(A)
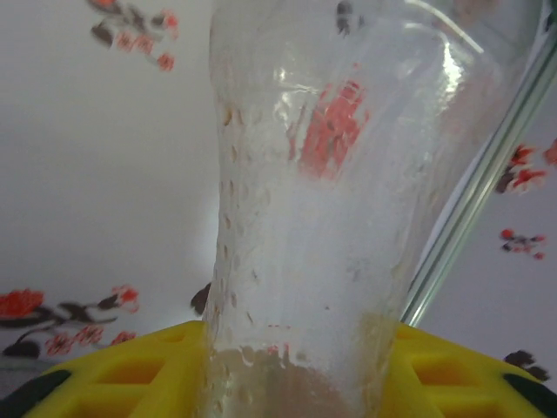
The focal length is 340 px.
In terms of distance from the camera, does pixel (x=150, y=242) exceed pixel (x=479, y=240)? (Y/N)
N
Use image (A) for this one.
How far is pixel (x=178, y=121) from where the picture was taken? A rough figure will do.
Around 284 mm
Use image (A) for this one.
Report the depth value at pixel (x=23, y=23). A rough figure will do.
Around 208 mm
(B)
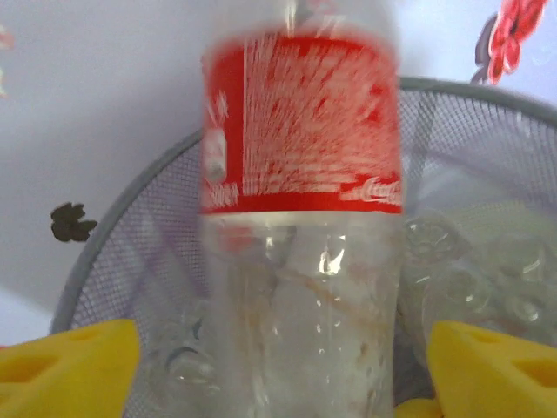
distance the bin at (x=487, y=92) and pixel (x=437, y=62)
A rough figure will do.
Around 168 mm
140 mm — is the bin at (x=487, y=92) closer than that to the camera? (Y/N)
N
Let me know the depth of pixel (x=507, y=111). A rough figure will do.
Around 182 mm
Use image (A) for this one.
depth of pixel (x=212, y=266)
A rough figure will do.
Around 356 mm
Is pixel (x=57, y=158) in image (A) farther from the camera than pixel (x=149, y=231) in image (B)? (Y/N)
Y
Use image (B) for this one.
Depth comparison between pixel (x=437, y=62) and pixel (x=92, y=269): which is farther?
Pixel (x=437, y=62)
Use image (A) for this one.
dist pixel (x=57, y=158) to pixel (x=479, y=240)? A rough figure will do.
Around 635 mm
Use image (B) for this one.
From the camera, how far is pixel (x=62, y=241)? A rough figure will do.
Around 274 mm
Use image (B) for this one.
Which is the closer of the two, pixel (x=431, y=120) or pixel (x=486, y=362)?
Pixel (x=486, y=362)
